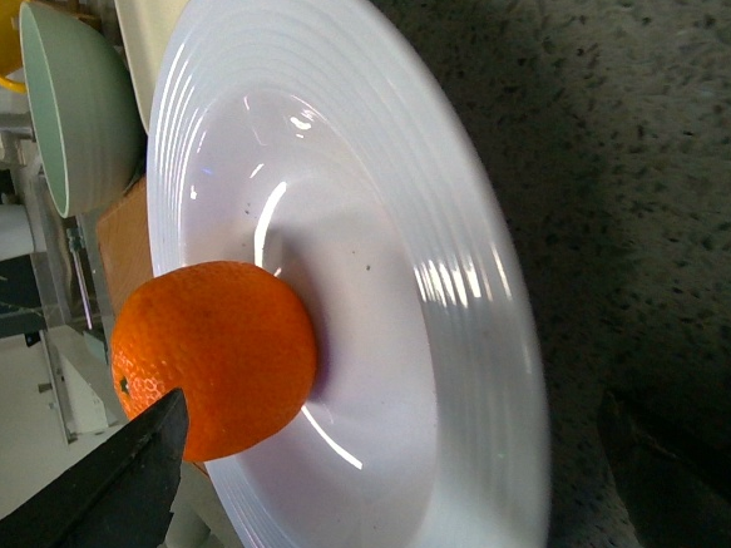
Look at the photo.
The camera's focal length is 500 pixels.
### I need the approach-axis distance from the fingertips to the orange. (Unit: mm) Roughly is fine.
53 mm

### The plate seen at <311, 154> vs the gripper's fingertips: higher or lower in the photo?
higher

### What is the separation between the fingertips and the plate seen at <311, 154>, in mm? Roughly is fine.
88 mm

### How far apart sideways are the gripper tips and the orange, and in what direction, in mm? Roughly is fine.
left 46 mm

